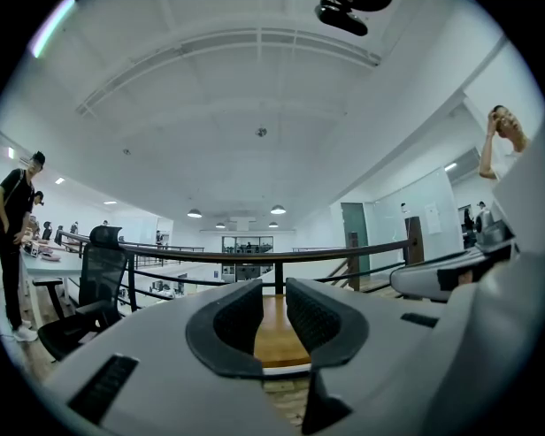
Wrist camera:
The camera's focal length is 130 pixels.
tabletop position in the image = column 273, row 334
